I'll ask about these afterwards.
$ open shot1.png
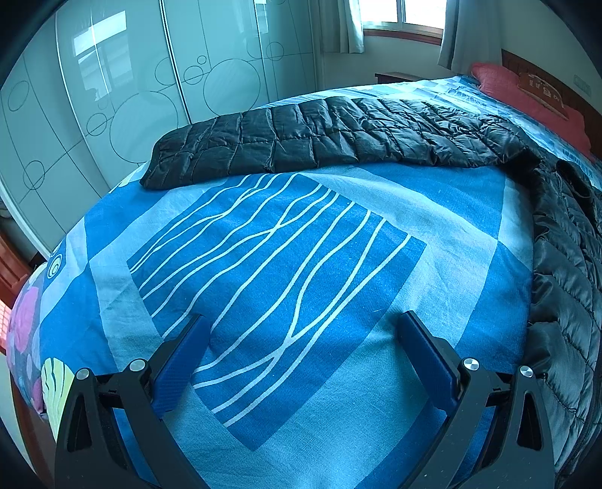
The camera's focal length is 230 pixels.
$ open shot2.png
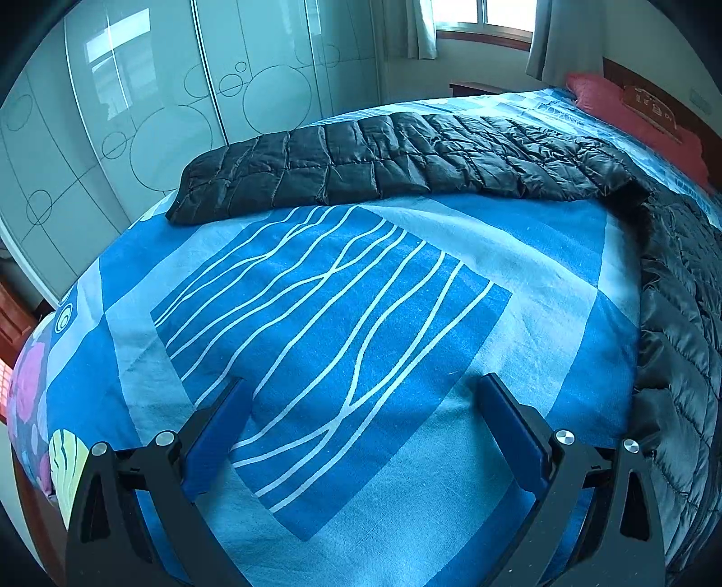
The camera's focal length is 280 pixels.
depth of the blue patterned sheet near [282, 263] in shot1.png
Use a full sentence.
Measured from the camera, the blue patterned sheet near [282, 263] in shot1.png is 12 cm away.

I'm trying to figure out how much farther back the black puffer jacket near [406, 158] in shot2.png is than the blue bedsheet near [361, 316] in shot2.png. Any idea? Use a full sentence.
Taking the blue bedsheet near [361, 316] in shot2.png as the reference, the black puffer jacket near [406, 158] in shot2.png is farther away by 7 cm.

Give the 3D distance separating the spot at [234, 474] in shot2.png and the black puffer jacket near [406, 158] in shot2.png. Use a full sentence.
The 3D distance between the spot at [234, 474] in shot2.png and the black puffer jacket near [406, 158] in shot2.png comes to 23 cm.

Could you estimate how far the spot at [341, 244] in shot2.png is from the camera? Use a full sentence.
Relative to the camera, the spot at [341, 244] in shot2.png sits at a depth of 15 cm.

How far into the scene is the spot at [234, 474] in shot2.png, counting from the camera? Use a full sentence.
Seen from the camera, the spot at [234, 474] in shot2.png lies at a depth of 8 cm.

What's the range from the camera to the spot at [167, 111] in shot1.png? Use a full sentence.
The z-distance from the camera to the spot at [167, 111] in shot1.png is 113 cm.

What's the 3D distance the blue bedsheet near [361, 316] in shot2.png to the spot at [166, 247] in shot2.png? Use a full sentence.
distance from the blue bedsheet near [361, 316] in shot2.png to the spot at [166, 247] in shot2.png is roughly 17 cm

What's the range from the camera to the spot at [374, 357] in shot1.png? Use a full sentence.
The distance between the camera and the spot at [374, 357] in shot1.png comes out to 9 cm.

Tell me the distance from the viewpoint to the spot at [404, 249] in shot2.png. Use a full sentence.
The scene depth at the spot at [404, 249] in shot2.png is 15 cm.

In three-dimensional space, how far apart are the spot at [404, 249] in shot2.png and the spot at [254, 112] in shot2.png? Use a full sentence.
In the real scene, the spot at [404, 249] in shot2.png and the spot at [254, 112] in shot2.png are separated by 173 cm, point to point.

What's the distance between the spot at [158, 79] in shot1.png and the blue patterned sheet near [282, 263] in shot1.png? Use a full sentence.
Going straight from the spot at [158, 79] in shot1.png to the blue patterned sheet near [282, 263] in shot1.png covers 167 cm.

